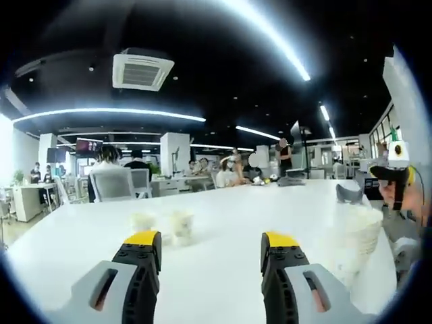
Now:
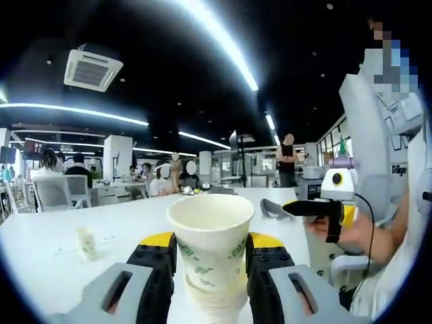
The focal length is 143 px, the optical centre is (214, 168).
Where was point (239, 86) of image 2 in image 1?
[292, 78]
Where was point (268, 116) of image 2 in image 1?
[322, 107]
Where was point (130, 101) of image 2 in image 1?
[185, 99]
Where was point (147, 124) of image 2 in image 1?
[204, 120]
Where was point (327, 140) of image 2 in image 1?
[379, 130]
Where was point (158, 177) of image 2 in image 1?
[224, 170]
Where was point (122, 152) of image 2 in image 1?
[181, 148]
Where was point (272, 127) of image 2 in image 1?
[327, 118]
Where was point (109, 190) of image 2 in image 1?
[170, 183]
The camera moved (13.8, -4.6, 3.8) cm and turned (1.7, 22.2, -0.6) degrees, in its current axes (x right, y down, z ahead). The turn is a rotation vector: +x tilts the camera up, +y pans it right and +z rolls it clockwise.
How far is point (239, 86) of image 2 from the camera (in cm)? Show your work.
Match in image 1: (292, 78)
Lens distortion: too large to triangulate
Estimated depth ≈ 261.0 cm
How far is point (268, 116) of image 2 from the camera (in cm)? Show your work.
Match in image 1: (322, 107)
Lens distortion: too large to triangulate
Estimated depth ≈ 384.1 cm
